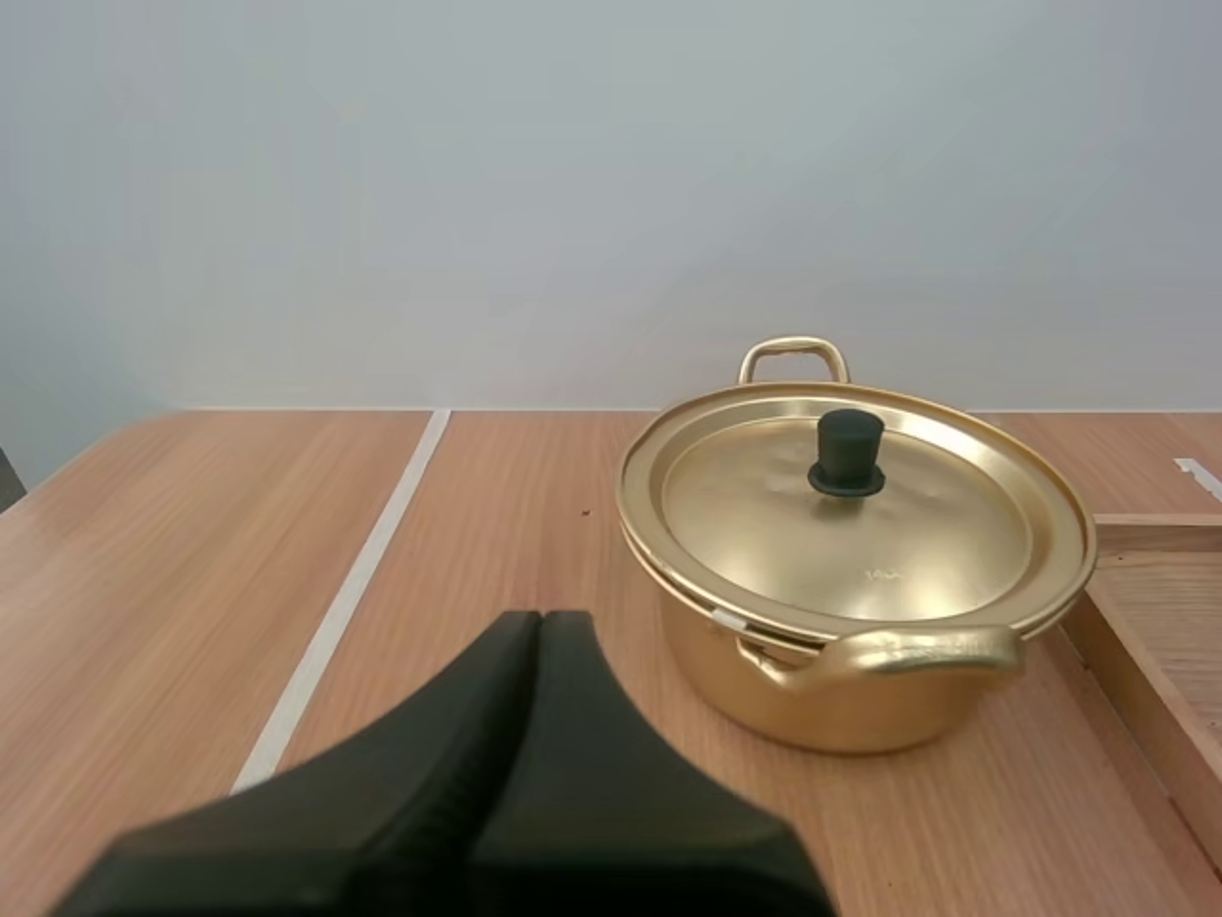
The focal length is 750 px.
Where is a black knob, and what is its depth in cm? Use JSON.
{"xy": [850, 434], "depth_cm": 26.2}
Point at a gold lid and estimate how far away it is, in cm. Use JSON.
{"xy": [974, 533], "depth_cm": 25.6}
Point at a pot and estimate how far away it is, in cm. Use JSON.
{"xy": [854, 549], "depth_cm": 24.7}
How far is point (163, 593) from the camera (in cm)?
34.4
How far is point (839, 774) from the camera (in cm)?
25.7
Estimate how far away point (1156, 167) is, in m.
0.404
